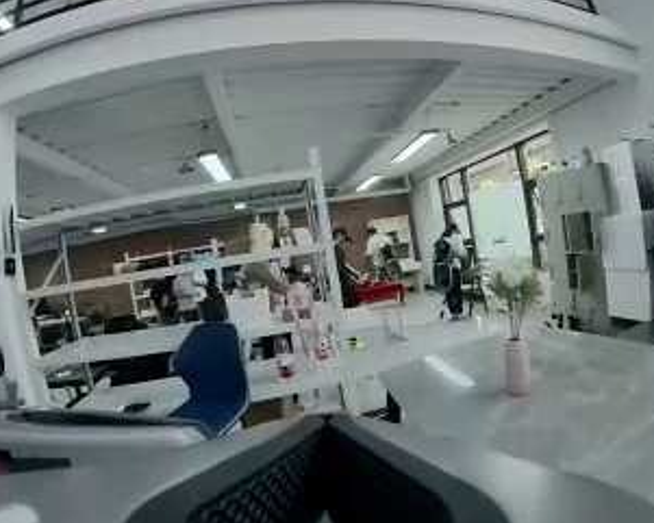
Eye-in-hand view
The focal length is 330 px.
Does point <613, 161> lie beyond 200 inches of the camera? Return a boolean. false
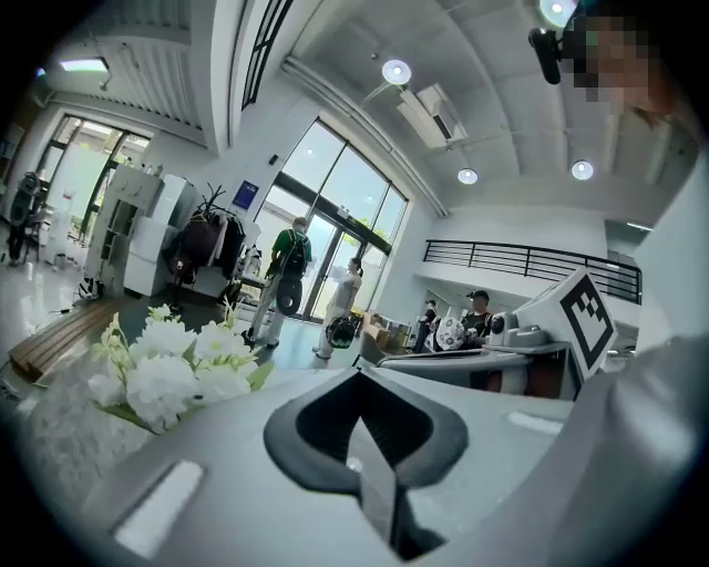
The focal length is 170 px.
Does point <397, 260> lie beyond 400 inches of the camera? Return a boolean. false
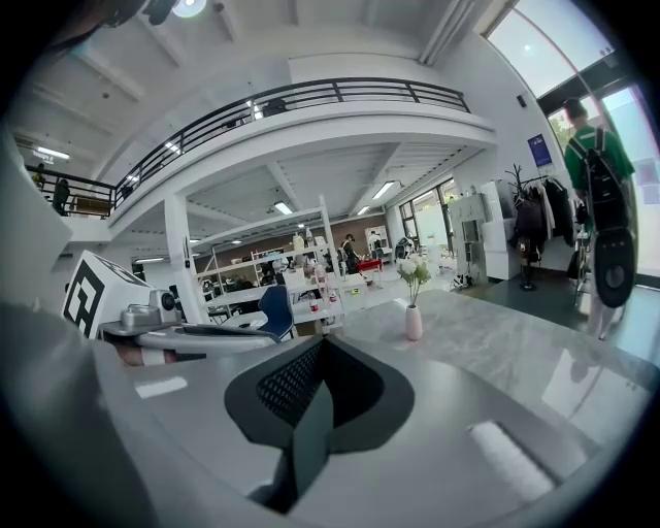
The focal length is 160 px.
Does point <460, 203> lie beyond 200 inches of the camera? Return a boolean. false
